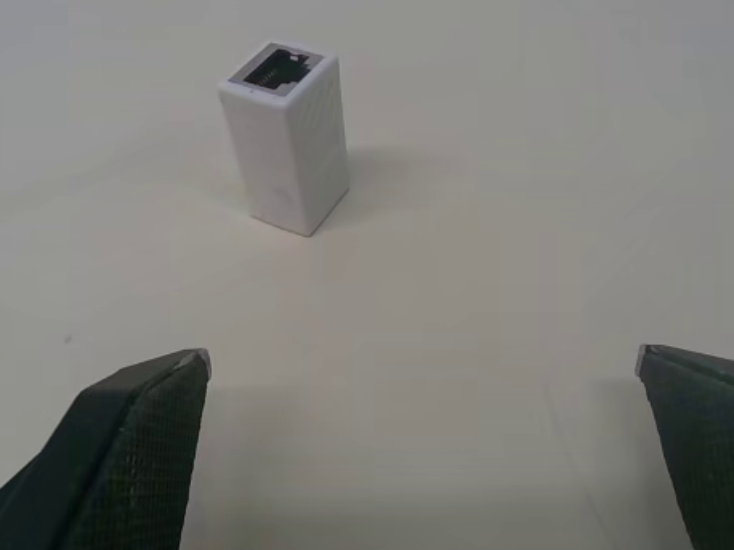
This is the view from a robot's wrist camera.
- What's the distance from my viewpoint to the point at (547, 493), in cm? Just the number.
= 10.0
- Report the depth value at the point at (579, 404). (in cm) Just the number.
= 10.8
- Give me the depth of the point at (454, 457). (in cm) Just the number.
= 10.3
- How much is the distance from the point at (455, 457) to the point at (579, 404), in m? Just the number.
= 0.024
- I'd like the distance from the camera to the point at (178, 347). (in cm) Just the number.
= 12.1
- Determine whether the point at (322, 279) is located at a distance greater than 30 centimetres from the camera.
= nope
